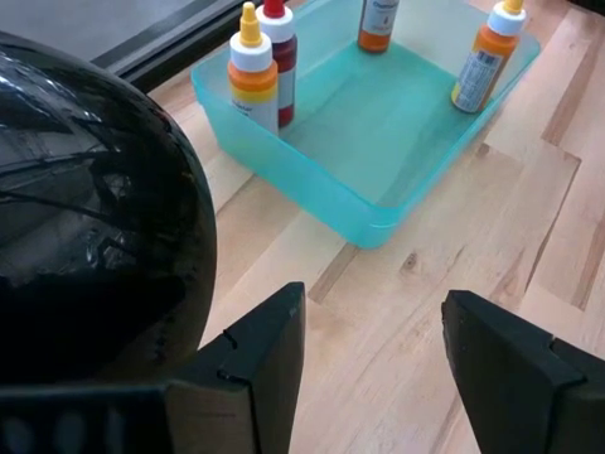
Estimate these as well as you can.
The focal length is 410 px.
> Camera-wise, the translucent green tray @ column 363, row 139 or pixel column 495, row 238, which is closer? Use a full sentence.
From the camera's viewpoint, the closer of the translucent green tray @ column 363, row 139 and pixel column 495, row 238 is pixel column 495, row 238.
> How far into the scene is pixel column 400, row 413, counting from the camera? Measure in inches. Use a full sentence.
From where the picture was taken, pixel column 400, row 413 is about 9.6 inches away.
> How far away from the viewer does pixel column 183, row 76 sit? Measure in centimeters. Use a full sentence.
In this image, the depth of pixel column 183, row 76 is roughly 39.4 centimeters.
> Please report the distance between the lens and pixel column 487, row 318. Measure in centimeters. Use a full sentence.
From the lens, pixel column 487, row 318 is about 8.1 centimeters away.
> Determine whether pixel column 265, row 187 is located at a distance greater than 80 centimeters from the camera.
no
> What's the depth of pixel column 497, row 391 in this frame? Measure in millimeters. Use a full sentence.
Pixel column 497, row 391 appears at a camera distance of 74 millimeters.
